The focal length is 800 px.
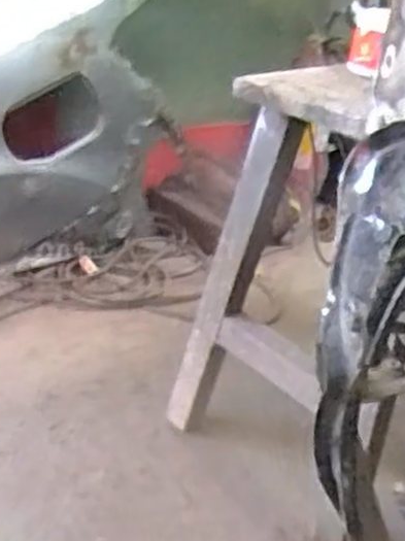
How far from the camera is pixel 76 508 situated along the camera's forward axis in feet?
3.817

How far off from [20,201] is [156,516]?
0.760m

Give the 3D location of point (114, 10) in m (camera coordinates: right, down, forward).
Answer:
(-0.202, -0.595, 1.809)

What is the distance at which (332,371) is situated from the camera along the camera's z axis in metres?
0.375

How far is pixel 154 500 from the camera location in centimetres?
120.1

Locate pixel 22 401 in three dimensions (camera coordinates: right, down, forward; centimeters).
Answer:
(-31.3, 22.7, 135.5)

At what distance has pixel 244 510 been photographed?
121.0 cm

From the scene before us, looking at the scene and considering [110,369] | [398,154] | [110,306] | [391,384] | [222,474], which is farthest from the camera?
[110,306]

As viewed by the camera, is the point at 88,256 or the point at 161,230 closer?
the point at 88,256

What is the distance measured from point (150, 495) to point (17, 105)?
831 millimetres

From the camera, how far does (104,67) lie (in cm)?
168.4

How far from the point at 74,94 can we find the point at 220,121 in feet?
3.055

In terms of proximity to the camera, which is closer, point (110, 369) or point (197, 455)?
point (197, 455)

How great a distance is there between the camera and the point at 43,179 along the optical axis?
1622mm

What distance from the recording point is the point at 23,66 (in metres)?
1.585

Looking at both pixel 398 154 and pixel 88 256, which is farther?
pixel 88 256

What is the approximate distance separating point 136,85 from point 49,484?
92.2cm

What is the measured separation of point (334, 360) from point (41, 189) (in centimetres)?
133.3

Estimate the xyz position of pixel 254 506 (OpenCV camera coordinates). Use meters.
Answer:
(0.074, 0.354, 1.219)

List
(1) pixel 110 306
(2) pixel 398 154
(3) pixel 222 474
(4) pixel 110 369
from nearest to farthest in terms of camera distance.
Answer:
(2) pixel 398 154 < (3) pixel 222 474 < (4) pixel 110 369 < (1) pixel 110 306

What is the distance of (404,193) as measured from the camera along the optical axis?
354 mm

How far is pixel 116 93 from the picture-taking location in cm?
172.9

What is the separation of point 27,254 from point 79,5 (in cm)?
54.6
